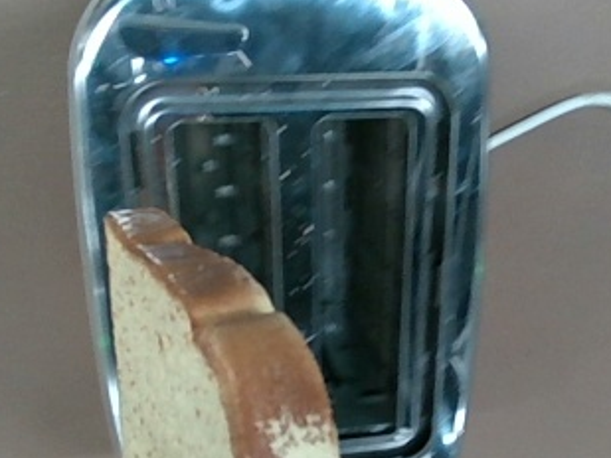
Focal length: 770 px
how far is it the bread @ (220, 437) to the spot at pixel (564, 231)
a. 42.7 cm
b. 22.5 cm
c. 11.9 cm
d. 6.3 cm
a.

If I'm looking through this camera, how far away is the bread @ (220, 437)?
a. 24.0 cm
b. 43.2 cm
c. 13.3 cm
c.

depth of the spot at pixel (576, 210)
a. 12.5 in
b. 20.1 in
b.

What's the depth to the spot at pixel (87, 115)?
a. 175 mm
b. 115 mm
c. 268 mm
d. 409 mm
c.

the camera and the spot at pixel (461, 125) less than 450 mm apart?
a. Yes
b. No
a.

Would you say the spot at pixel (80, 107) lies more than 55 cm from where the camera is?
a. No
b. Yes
a.

